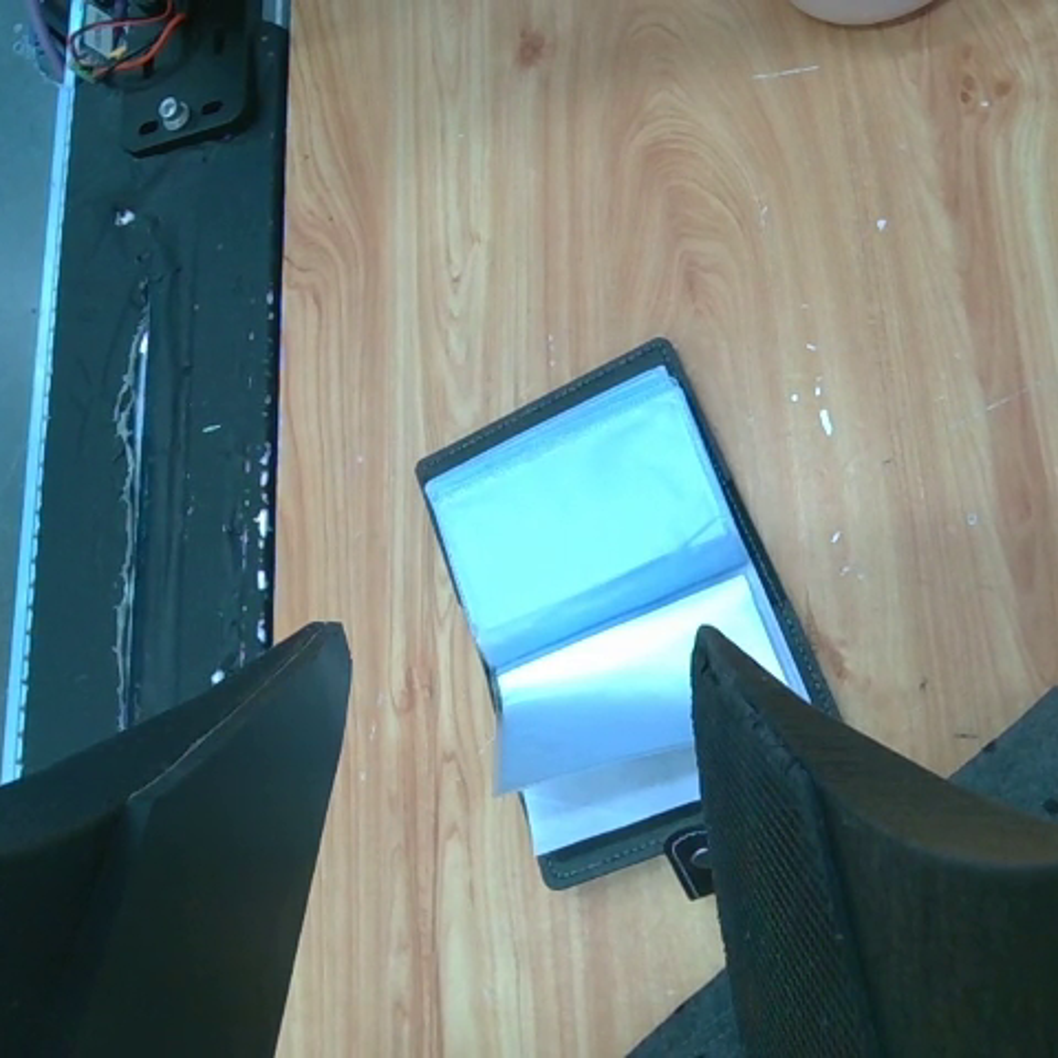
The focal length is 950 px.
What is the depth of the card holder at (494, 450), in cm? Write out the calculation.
Real size ≈ 10.0 cm
Edges: (481, 647), (751, 523)
Apparent size = √((751 − 481)² + (647 − 523)²) = 297 px
Depth = focal length × real size / apparent size = 950 × 10.0 / 297 = 32.0 cm
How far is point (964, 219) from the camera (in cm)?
30.7
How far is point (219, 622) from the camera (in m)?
0.375
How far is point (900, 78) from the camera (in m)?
0.324
